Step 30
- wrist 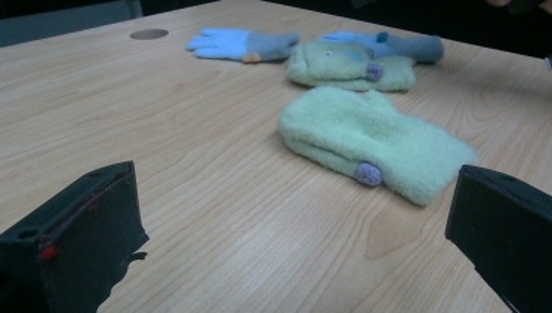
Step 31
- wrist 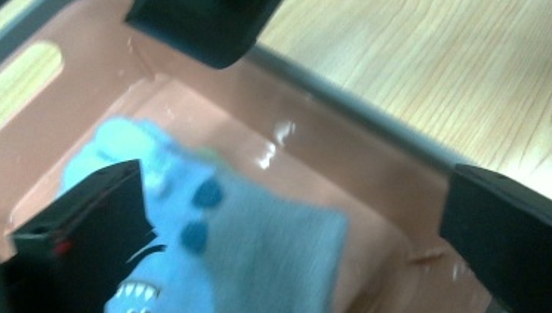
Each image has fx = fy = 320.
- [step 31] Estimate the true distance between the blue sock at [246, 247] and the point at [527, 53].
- 0.235 meters
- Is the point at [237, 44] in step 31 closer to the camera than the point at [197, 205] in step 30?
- yes
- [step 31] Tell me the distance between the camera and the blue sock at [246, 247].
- 0.131 meters
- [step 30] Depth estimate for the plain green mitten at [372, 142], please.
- 0.197 meters
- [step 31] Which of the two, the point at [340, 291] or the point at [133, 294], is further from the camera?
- the point at [340, 291]
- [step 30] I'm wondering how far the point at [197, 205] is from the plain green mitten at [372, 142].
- 0.109 meters
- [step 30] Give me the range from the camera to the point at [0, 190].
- 0.180 meters
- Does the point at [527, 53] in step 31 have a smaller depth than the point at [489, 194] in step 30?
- no
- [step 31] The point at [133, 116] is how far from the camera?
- 0.248 meters
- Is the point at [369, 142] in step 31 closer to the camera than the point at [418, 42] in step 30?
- yes
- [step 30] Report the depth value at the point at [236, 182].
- 0.191 meters
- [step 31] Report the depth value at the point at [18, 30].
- 0.179 meters
